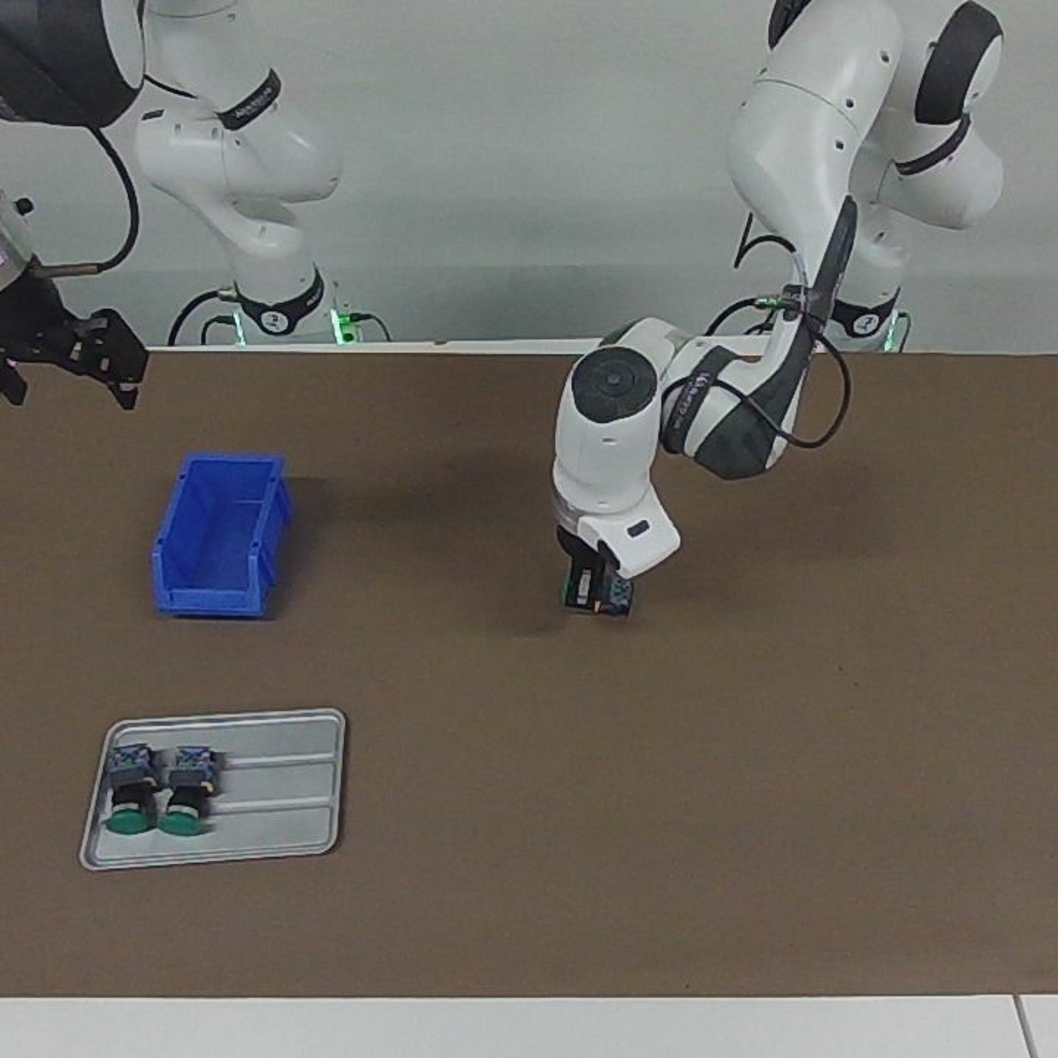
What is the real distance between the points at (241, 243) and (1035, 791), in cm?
112.8
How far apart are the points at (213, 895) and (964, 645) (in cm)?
80.4
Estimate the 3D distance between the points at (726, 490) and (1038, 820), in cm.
48.2
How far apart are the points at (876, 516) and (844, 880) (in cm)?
43.6
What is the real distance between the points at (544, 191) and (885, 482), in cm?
97.0
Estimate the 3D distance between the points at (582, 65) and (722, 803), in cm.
126.1
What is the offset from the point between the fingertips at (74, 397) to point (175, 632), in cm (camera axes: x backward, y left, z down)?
-23.3, 1.6, 22.2
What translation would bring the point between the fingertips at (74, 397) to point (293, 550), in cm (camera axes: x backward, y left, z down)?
-29.7, -9.2, 13.4
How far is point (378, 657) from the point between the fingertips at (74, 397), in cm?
39.1
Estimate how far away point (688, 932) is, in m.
0.814
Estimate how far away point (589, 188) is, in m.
1.750
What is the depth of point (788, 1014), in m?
0.776
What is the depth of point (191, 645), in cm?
97.4
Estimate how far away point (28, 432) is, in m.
1.143
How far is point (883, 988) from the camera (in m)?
0.789
